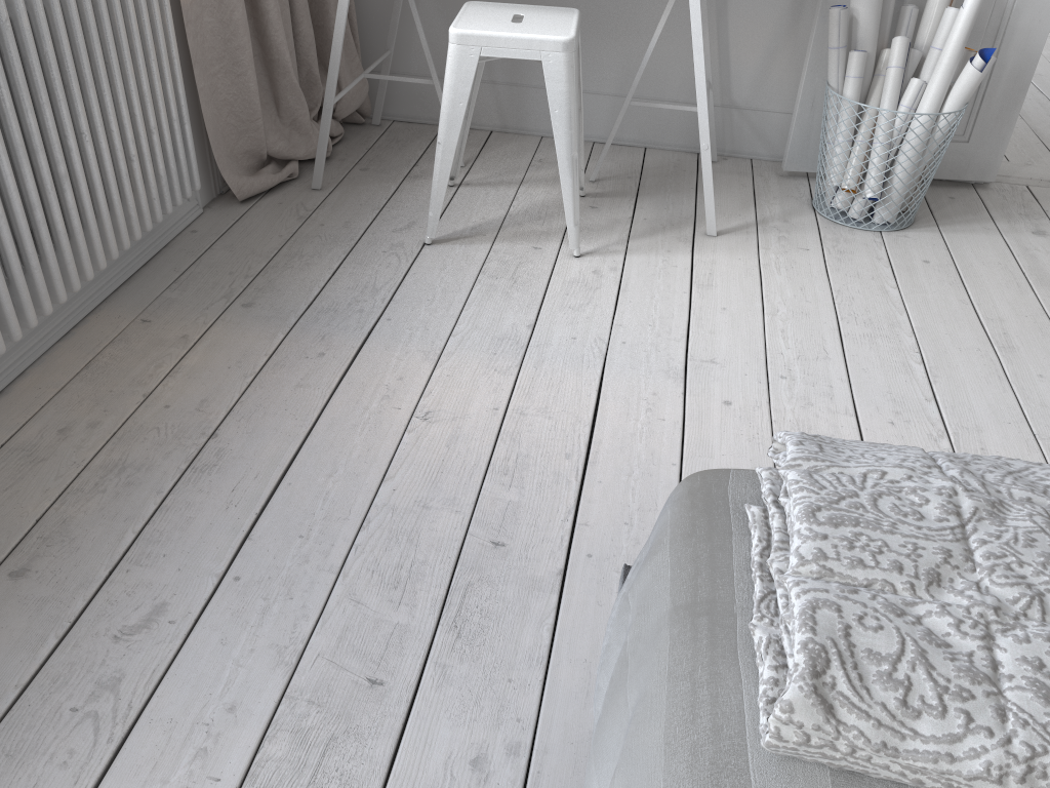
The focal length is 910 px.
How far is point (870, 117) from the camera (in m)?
2.516
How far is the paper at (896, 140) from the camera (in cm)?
255.4
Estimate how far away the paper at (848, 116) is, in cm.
253.1
